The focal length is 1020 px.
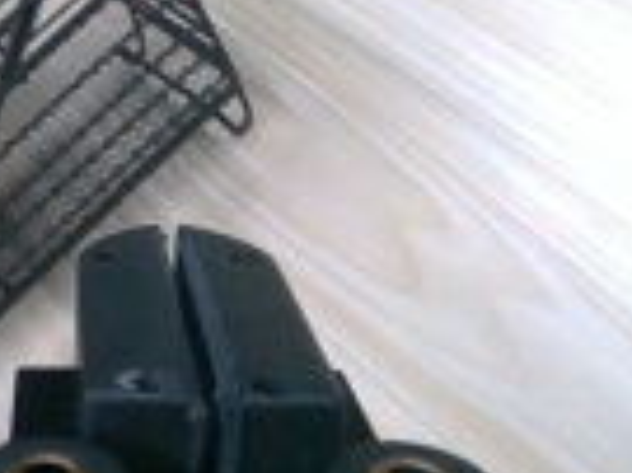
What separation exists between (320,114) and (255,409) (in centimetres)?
29.1

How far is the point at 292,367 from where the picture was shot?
0.272ft

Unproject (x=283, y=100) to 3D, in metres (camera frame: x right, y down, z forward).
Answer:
(-0.013, -0.048, 0.370)

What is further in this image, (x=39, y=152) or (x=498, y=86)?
(x=39, y=152)

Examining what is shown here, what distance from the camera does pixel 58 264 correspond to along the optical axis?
361mm

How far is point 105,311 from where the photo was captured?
0.301ft

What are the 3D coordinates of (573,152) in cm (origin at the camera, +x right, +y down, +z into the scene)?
(7.4, -2.5, 33.0)

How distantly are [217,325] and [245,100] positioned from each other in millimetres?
274

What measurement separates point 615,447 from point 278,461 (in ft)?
0.737

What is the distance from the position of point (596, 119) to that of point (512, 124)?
0.023 meters

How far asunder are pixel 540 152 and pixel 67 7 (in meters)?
0.205

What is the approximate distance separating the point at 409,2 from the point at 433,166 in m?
0.070

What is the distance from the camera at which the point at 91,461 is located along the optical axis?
0.072 metres

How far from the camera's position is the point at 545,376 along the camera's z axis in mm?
300

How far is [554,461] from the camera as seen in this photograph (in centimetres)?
28.8

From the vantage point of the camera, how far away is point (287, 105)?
14.49 inches

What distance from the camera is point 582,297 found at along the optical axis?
1.011 ft

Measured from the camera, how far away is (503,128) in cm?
34.1

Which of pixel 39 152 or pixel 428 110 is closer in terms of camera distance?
pixel 428 110

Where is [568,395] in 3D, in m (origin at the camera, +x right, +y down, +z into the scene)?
(0.065, 0.043, 0.296)
